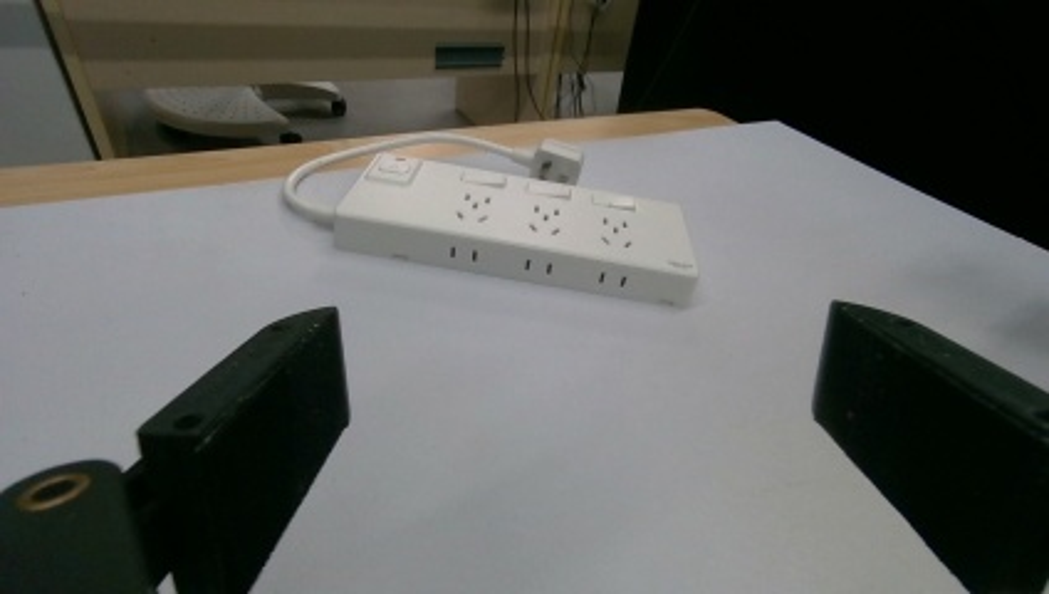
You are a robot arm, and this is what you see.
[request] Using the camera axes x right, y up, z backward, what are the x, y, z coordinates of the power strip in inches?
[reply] (-2.1, 1.9, -12.5)
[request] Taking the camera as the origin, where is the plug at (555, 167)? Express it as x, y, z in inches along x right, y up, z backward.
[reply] (0.9, 3.8, -15.5)
